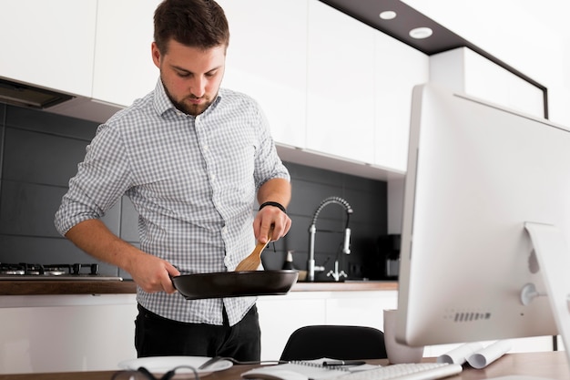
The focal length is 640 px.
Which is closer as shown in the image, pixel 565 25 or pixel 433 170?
pixel 433 170

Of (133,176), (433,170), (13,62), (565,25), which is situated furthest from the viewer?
(565,25)

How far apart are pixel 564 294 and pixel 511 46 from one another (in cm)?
376

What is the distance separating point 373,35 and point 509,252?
9.46ft

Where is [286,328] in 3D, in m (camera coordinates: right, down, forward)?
(0.01, 0.58, 2.67)

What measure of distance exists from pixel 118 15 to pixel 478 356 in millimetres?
1815

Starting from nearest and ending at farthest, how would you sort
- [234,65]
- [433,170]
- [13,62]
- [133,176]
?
[433,170] < [133,176] < [13,62] < [234,65]

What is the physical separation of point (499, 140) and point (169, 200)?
0.94 metres

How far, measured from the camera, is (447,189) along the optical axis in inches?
36.8

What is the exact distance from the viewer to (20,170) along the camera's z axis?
8.01 ft

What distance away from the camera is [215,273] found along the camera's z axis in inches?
48.4

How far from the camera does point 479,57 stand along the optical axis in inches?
165

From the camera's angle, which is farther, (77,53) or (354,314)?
(354,314)

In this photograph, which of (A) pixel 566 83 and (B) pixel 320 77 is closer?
(B) pixel 320 77

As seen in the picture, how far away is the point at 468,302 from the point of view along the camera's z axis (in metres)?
0.97

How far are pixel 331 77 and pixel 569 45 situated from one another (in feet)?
9.09

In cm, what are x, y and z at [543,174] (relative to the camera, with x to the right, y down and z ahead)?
(44, -3, 108)

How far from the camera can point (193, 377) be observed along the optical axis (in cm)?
104

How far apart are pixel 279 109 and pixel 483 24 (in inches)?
73.3

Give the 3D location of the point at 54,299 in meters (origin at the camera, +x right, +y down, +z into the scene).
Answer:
(-0.70, 0.33, 1.93)

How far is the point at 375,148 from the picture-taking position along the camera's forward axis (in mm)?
3639

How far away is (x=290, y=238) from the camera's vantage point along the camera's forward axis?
11.6 feet

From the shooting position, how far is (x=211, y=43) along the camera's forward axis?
1.59 meters
